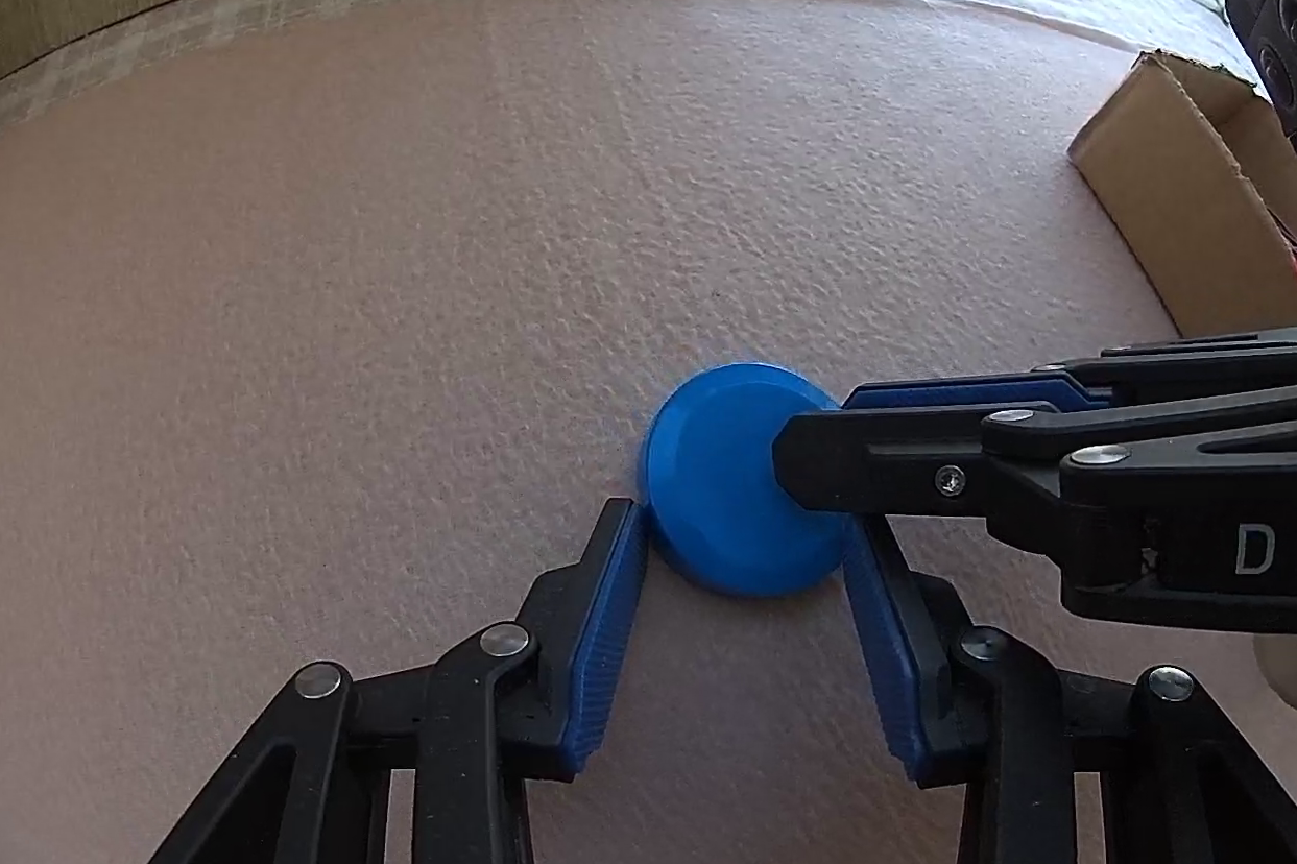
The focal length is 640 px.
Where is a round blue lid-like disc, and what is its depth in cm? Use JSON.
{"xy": [731, 530], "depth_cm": 12.0}
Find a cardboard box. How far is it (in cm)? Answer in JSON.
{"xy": [1190, 163], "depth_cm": 19.5}
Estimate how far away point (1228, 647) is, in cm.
15.7
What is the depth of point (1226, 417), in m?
0.065
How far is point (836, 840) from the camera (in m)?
0.107
